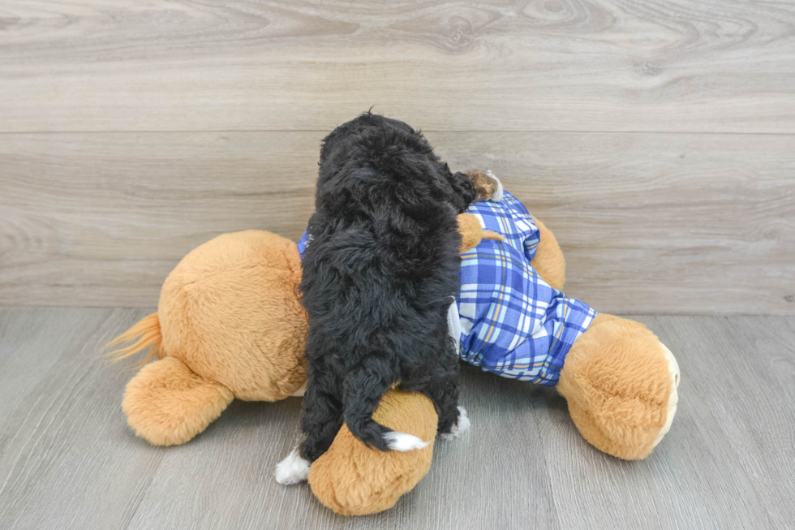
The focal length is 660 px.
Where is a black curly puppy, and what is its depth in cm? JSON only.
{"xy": [380, 285], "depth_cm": 49.2}
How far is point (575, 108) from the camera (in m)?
0.680
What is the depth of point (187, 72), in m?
0.674
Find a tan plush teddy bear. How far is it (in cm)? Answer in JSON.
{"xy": [265, 343], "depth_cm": 57.6}
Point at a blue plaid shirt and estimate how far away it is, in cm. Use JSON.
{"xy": [512, 301], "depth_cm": 58.4}
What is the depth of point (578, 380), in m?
0.578
